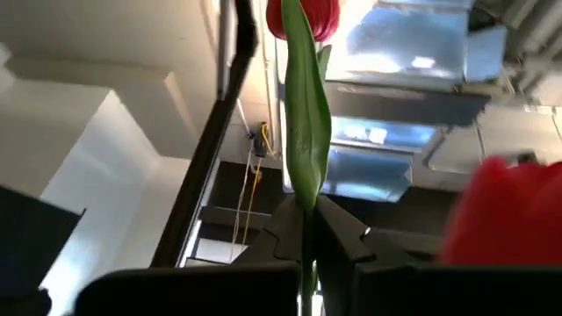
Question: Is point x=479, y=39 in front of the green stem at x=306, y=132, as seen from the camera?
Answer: No.

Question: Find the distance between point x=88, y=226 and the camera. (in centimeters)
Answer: 233.5

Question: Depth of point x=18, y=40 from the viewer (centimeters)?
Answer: 198.5

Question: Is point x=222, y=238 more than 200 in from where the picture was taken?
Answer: No.

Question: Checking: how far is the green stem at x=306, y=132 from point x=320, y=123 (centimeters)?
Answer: 0.6

